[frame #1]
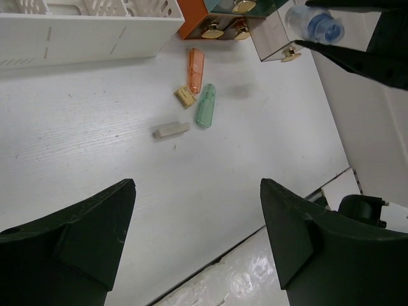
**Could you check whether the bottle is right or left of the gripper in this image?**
right

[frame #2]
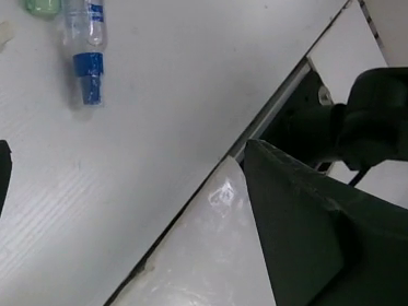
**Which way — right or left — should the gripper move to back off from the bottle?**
right

